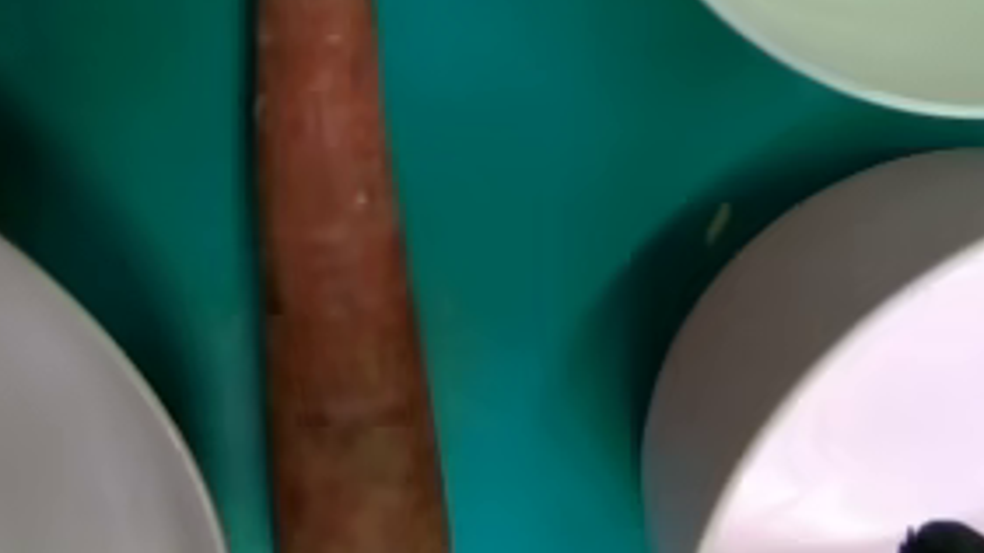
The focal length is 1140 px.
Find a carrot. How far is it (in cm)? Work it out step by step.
Pixel: (362, 547)
Opposite edges: (265, 280), (405, 267)
Size in the image = sqrt((405 - 265)**2 + (280 - 267)**2) = 141 px
True size ~ 2.0 cm
Depth = focal length * true size / size in the image = 1140 * 2.0 / 141 = 16.2 cm
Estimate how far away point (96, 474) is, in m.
0.178
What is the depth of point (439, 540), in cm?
17.3
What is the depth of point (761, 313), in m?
0.166
